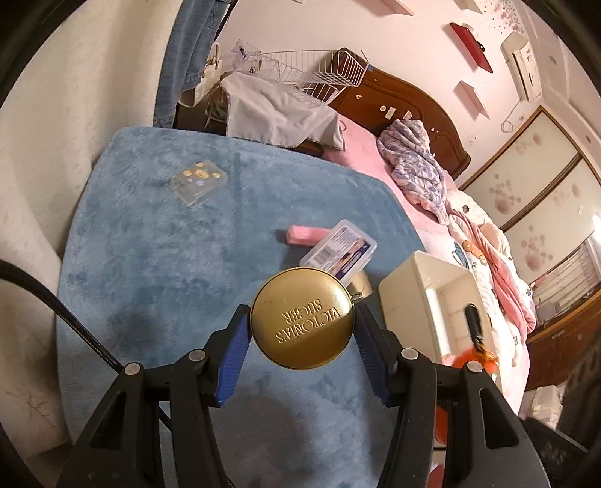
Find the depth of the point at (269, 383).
Depth: 19.9 cm.

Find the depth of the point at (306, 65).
That's 93.1 cm.

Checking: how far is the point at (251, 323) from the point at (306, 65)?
~130.9 cm

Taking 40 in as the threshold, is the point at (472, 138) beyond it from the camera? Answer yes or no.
yes

